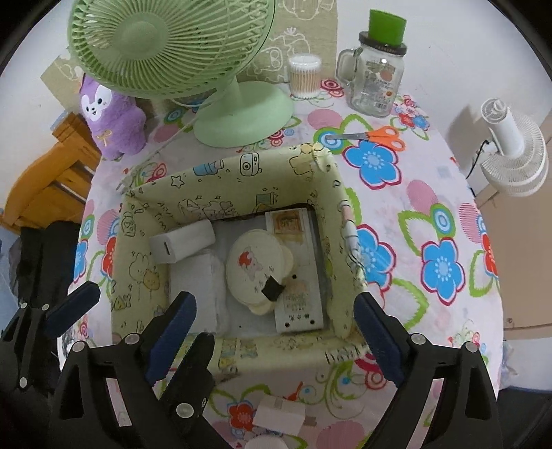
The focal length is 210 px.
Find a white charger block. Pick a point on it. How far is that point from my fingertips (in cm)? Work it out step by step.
Where the fingertips would meet: pixel (276, 295), depth ≈ 12.9 cm
White charger block: pixel (179, 244), depth ≈ 17.9 cm
Forward = object depth − fingertip depth = 17.9 − 12.9 = 5.0 cm
Right of the fingertips ≈ -8.7 cm
Down from the fingertips ≈ -3.0 cm
Distance = √(forward² + right² + down²) = √(5.0² + (-8.7)² + (-3.0)²) = 10.5 cm
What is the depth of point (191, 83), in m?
0.17
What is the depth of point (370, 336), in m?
0.09
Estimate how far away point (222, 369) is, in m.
0.11
